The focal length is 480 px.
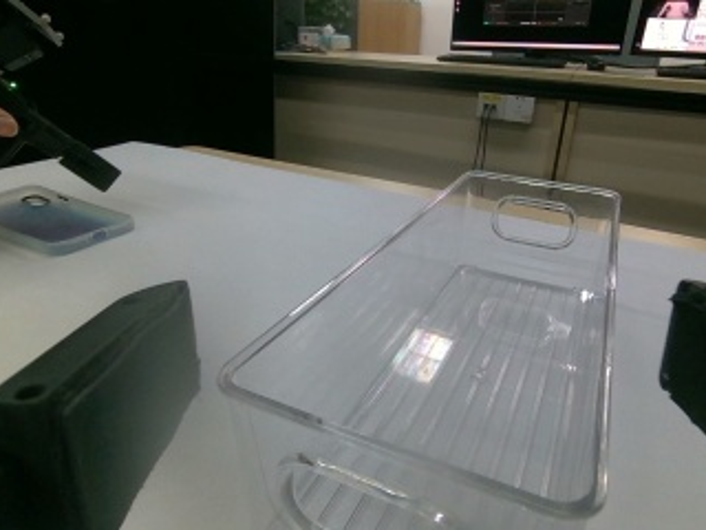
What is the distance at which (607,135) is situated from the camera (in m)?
1.364

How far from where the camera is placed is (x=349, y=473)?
0.119m

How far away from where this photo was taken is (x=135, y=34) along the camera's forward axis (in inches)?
42.70

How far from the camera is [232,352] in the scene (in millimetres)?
267

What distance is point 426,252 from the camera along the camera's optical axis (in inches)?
10.67

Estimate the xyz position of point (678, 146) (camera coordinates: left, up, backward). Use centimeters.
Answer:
(-91.9, 33.3, -128.6)

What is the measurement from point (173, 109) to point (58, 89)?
315 millimetres

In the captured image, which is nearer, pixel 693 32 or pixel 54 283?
pixel 54 283

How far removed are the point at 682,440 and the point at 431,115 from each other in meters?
1.485

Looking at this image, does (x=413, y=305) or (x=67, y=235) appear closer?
(x=413, y=305)

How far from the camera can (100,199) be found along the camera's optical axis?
19.47 inches

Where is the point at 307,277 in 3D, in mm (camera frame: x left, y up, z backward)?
(31, -9, -345)

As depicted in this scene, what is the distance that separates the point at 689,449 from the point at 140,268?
1.141ft

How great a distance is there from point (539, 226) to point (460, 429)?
0.859 ft

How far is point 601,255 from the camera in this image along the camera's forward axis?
30.3cm

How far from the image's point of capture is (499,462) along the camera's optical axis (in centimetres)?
19.6

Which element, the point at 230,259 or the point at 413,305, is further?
the point at 230,259

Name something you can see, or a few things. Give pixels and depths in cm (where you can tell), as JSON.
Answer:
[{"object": "case", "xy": [47, 219], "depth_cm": 42.1}, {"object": "clear bin", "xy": [537, 332]}]
